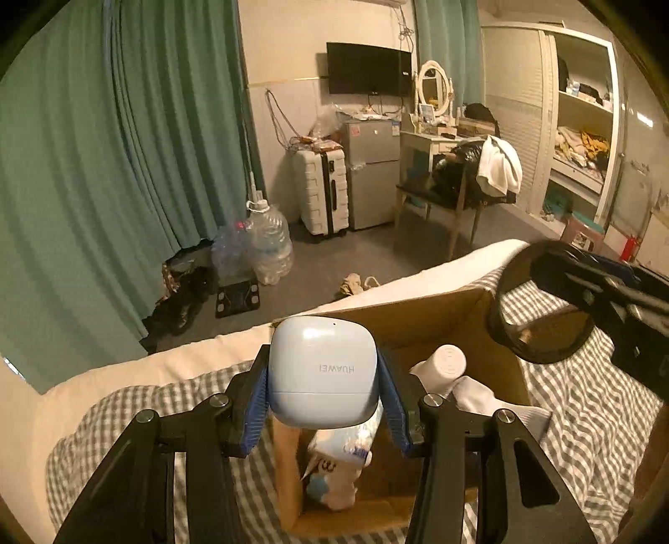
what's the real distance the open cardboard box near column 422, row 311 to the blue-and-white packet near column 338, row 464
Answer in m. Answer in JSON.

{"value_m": 0.16}

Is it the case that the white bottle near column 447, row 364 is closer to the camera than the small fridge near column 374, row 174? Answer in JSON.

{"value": true}

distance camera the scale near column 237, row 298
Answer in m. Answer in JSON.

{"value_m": 1.35}

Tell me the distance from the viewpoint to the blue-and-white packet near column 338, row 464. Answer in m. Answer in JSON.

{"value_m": 0.18}

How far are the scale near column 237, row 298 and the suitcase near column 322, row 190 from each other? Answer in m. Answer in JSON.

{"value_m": 0.80}

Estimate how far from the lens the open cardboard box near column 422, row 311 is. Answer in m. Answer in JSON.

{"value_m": 0.22}

